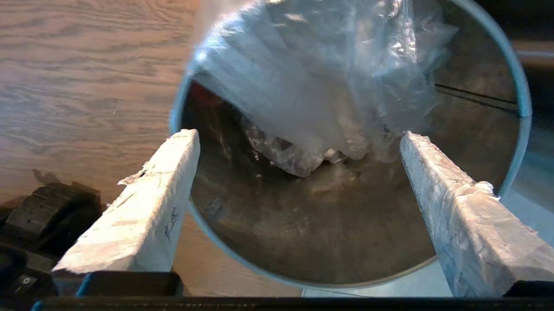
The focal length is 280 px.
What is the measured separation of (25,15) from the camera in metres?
0.422

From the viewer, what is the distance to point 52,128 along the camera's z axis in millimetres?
485

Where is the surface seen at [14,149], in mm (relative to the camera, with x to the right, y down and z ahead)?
(-482, -15, 503)

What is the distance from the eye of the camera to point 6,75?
45.4 centimetres

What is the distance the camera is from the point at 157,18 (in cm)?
41.7

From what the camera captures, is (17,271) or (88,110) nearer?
(17,271)

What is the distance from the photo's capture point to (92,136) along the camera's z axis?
487 mm

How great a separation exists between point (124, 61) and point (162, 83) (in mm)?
68

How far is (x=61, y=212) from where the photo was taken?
439 mm

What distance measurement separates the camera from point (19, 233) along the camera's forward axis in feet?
1.292

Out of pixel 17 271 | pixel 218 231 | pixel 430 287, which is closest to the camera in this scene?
pixel 218 231

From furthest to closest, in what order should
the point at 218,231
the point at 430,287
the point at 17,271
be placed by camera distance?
the point at 430,287, the point at 17,271, the point at 218,231

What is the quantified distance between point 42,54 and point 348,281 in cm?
55.5

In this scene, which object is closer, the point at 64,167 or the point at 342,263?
the point at 342,263

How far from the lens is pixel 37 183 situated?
53.0 centimetres

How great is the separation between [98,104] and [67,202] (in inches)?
6.63

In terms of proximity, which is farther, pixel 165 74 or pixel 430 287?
pixel 430 287

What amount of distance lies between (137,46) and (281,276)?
0.417 metres

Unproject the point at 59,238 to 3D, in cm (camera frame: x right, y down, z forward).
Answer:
(-33.5, 12.4, 42.1)

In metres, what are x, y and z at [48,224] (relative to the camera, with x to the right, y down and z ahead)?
(-0.347, 0.102, 0.415)

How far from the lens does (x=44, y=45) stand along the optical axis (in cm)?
43.6

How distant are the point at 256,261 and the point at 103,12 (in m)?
0.445

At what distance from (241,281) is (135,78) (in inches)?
17.83
